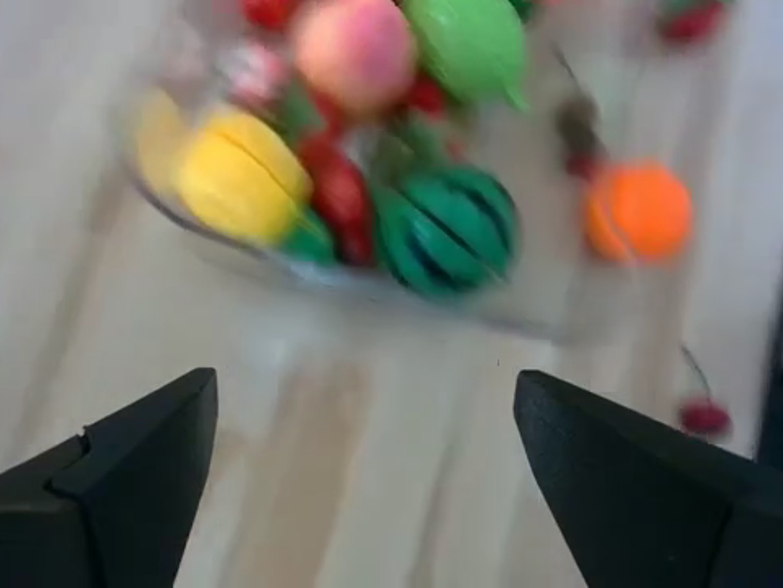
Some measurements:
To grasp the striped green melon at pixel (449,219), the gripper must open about 0.06 meters.
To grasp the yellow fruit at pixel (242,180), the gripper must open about 0.05 meters.
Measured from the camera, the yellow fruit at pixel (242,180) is 0.21 meters away.
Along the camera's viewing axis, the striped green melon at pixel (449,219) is 0.22 meters out.
